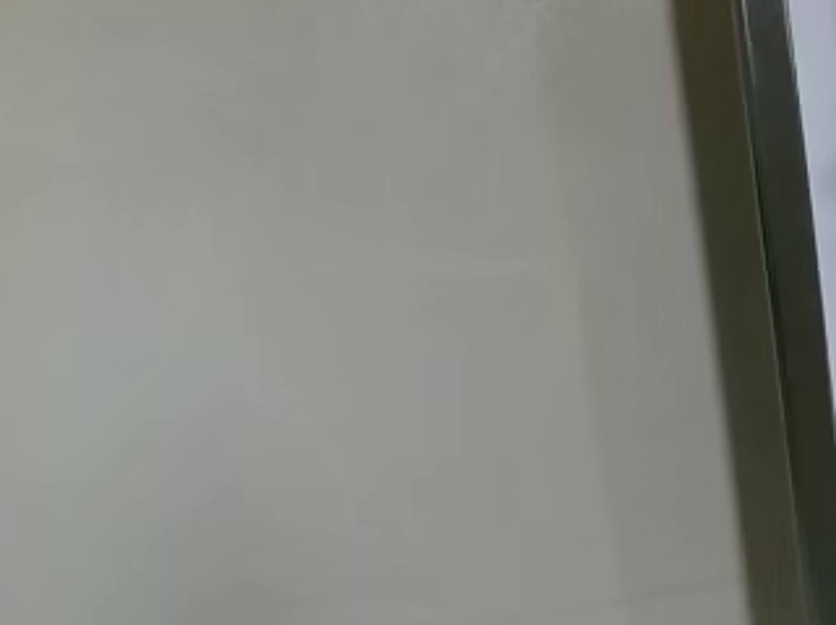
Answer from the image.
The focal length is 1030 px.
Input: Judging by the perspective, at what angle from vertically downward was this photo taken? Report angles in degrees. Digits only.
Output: 6
